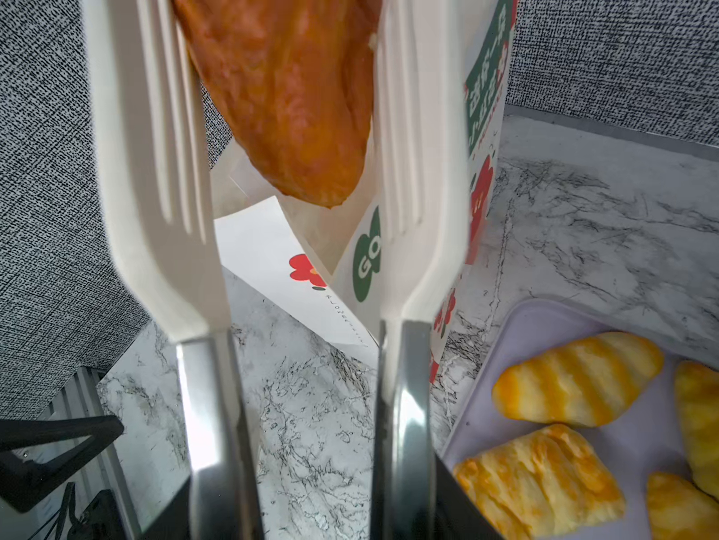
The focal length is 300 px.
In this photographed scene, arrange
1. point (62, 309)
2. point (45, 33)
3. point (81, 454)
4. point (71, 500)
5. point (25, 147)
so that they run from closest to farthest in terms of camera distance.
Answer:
point (81, 454) < point (45, 33) < point (25, 147) < point (71, 500) < point (62, 309)

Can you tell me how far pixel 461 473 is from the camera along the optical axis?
26.4 cm

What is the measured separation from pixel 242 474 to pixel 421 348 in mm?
44

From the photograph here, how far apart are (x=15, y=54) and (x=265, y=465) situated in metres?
0.517

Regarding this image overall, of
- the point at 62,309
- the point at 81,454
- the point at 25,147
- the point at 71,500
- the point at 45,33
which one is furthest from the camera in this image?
the point at 62,309

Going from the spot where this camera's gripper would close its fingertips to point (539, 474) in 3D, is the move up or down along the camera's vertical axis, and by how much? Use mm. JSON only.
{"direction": "down", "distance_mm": 95}

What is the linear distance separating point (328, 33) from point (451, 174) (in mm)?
45

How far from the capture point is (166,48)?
0.187 feet

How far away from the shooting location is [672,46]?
0.337 m

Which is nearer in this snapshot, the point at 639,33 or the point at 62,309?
the point at 639,33

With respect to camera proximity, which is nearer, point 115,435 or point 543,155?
point 115,435

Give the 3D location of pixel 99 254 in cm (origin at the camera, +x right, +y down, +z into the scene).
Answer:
(-41.7, -2.4, 43.5)

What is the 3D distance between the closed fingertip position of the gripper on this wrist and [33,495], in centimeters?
22.5

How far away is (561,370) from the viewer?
278 millimetres

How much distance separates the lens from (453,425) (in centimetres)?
31.5

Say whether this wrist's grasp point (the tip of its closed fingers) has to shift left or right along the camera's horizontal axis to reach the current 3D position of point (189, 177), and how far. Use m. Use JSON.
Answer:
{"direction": "left", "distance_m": 0.024}

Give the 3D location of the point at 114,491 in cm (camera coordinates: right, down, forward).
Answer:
(-32.5, 27.4, 37.1)

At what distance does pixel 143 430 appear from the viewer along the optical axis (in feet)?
1.325

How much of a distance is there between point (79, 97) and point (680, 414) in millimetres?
682

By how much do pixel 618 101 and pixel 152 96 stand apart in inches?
20.26

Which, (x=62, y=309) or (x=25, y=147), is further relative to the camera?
(x=62, y=309)

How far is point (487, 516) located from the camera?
0.246 meters

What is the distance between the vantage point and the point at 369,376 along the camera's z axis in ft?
1.161

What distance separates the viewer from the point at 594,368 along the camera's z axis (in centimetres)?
27.2

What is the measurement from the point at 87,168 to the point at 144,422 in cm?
34.9

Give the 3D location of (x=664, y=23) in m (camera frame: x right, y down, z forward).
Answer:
(0.295, -0.227, 0.328)

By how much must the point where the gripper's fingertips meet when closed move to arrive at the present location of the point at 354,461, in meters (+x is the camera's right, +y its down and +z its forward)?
(0.005, 0.139, 0.228)
